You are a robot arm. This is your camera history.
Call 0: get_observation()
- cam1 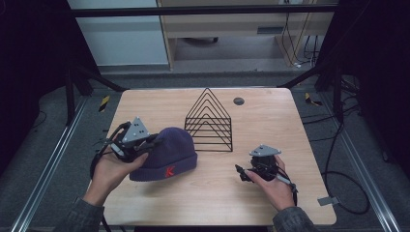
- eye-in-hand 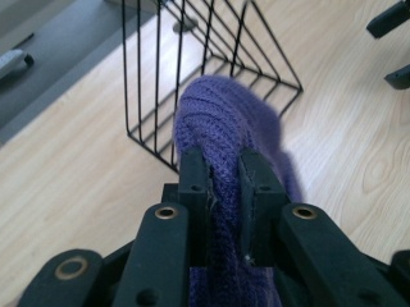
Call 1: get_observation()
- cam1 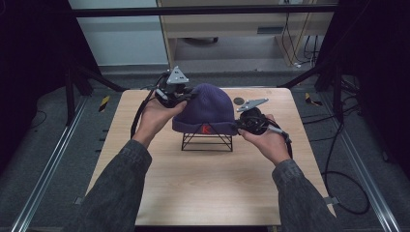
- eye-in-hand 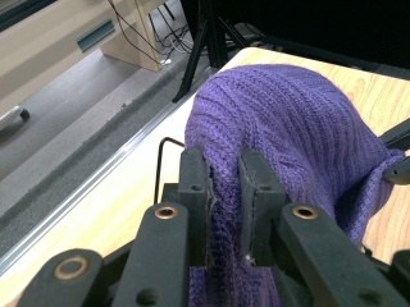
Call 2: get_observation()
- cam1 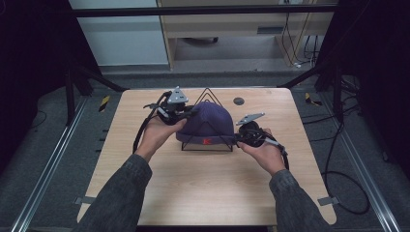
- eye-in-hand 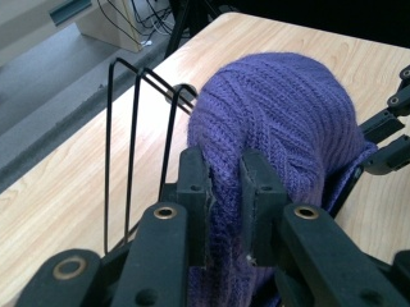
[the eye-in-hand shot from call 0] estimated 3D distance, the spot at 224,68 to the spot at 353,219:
270 mm.
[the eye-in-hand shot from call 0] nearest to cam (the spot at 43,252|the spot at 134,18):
The spot at 43,252.
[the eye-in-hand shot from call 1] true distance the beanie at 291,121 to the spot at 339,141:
43 mm.
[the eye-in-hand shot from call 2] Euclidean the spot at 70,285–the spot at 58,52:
1971 mm.
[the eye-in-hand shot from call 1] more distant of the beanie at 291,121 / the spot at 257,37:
The spot at 257,37.
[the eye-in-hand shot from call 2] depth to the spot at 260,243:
82 mm.
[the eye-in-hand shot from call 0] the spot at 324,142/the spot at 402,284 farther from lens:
The spot at 324,142.
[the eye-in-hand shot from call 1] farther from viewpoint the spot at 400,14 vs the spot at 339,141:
The spot at 400,14.
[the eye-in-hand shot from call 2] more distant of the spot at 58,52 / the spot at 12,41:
The spot at 58,52.
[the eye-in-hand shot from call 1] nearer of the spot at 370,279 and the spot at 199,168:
The spot at 370,279.
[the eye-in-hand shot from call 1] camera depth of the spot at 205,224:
80 mm.
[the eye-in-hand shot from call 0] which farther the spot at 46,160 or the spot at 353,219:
The spot at 46,160.
